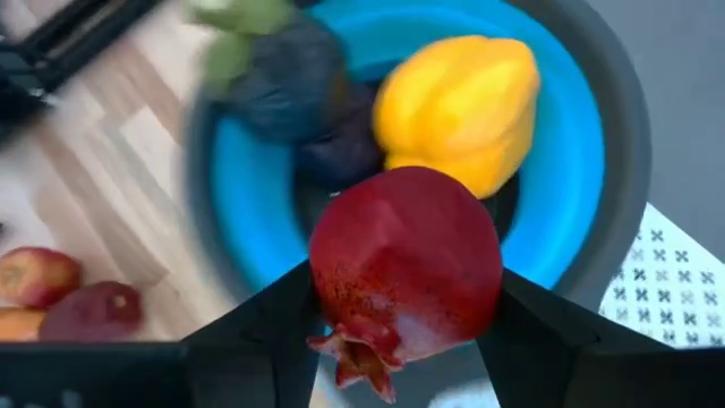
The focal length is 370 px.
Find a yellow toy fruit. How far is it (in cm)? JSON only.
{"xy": [460, 108], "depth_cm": 15.2}
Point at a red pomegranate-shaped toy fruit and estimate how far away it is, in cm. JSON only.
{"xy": [404, 266], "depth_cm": 7.4}
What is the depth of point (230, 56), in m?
0.142
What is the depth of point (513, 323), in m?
0.077
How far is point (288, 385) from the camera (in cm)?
6.8
